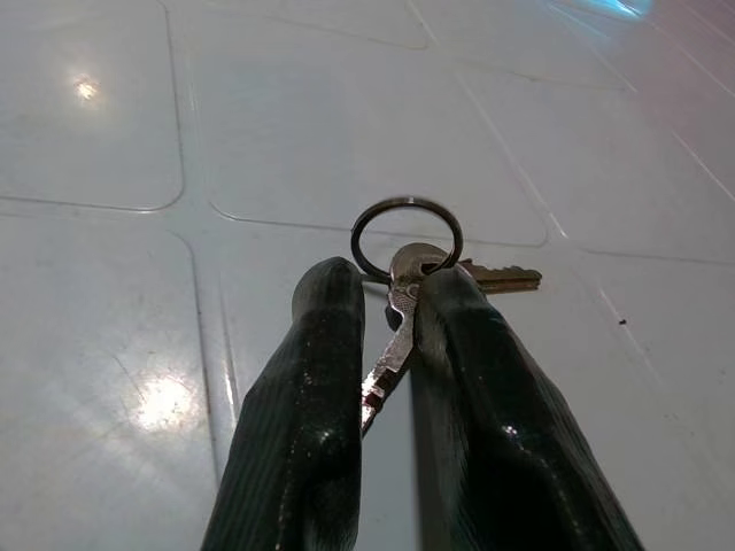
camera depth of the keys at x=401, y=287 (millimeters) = 116
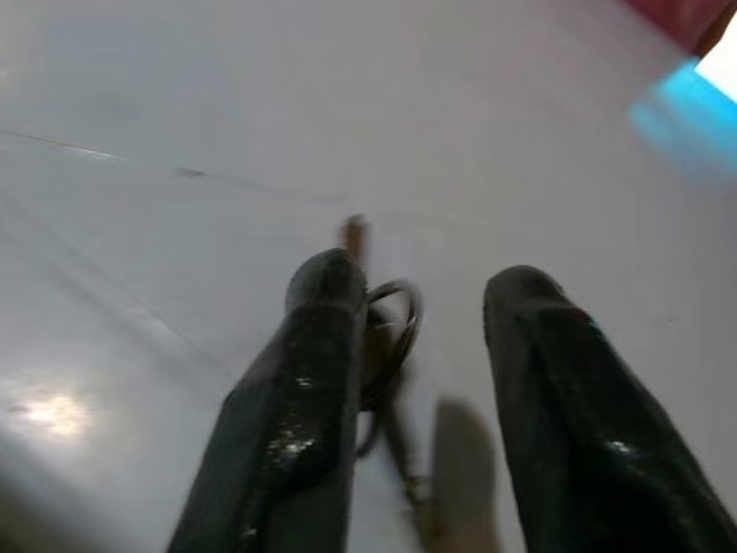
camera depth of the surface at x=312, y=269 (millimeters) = 103
